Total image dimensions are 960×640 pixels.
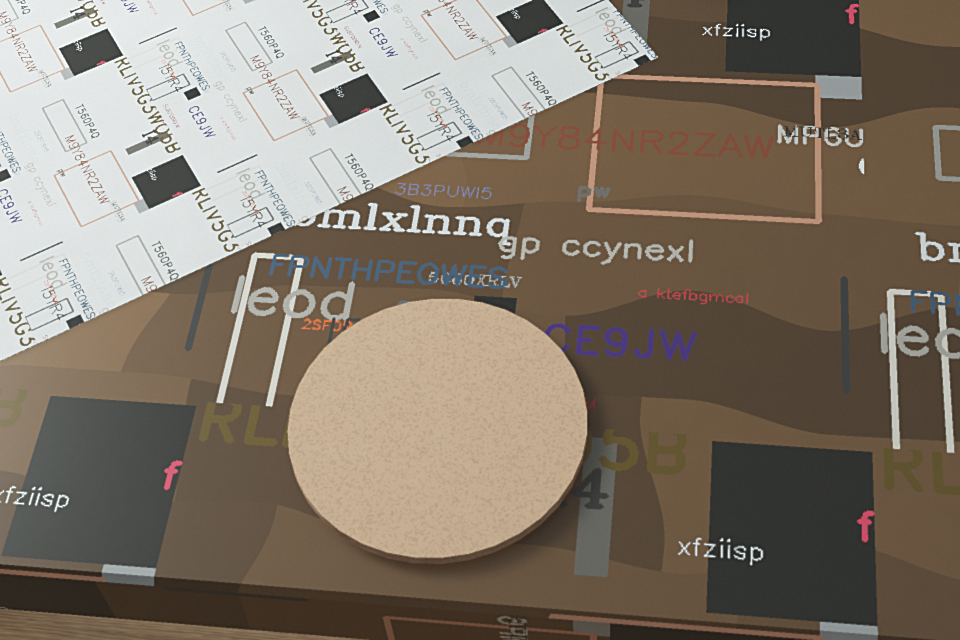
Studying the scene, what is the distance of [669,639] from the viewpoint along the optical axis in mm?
437

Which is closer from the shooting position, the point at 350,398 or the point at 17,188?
the point at 350,398

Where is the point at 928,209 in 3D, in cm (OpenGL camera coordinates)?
(14.3, 3.5, -50.4)

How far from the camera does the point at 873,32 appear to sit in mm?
548

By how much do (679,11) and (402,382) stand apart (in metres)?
0.180

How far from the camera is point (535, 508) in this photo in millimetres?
447

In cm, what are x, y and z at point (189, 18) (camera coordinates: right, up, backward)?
(-10.5, 10.9, -57.1)

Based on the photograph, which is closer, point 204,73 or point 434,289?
point 434,289

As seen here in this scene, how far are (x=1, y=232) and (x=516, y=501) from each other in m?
0.199

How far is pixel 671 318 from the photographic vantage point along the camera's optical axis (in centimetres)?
48.6

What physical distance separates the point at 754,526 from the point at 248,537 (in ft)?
0.471

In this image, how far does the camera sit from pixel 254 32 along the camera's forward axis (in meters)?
0.565

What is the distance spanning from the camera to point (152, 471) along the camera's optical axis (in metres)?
0.466

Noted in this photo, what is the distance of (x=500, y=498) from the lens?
0.449m

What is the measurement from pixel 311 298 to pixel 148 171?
0.080 metres

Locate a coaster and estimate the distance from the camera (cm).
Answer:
(438, 431), 46.3 cm

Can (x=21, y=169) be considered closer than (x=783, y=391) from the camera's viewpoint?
No

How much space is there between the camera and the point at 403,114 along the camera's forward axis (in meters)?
0.539
